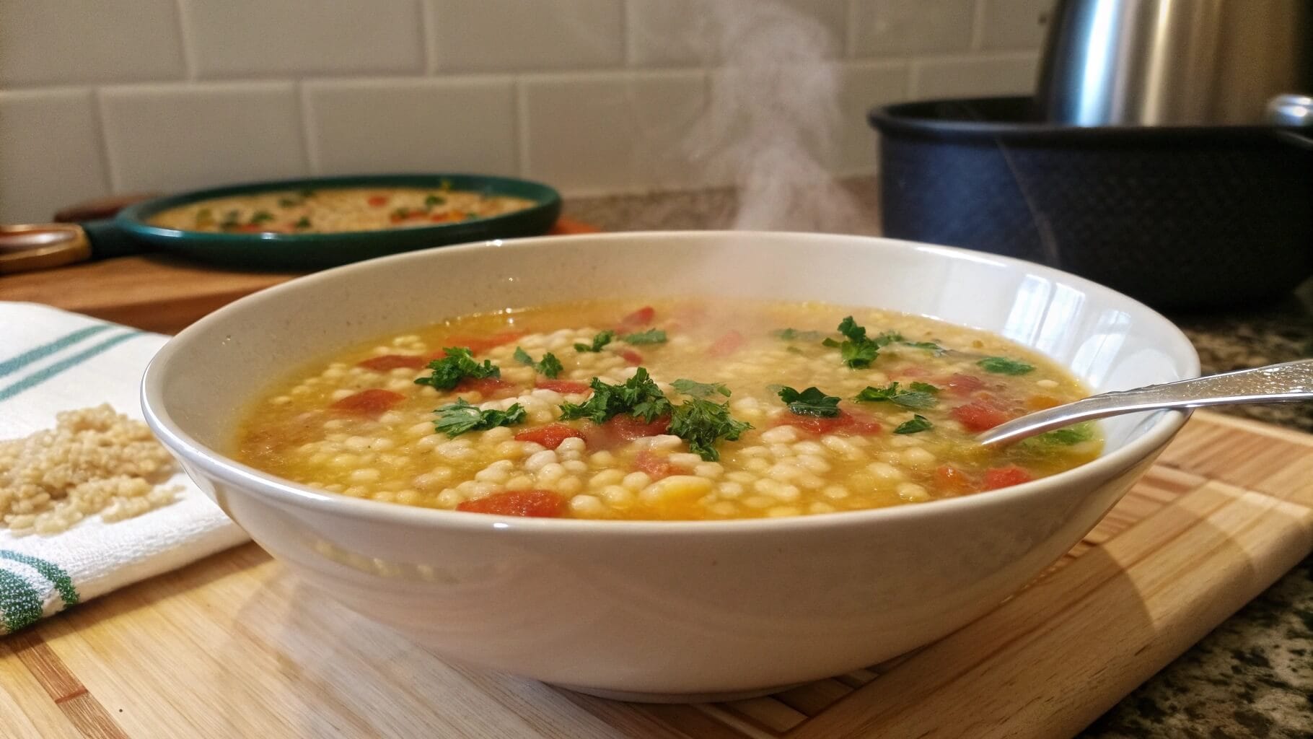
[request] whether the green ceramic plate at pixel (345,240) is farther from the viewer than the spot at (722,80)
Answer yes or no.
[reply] no
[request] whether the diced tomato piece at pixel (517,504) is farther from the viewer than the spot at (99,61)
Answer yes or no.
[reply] no
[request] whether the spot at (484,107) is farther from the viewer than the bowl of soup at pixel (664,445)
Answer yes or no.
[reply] yes
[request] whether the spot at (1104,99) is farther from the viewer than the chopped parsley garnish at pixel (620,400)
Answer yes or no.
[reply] yes
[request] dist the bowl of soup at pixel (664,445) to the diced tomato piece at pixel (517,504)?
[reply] 3.9 cm
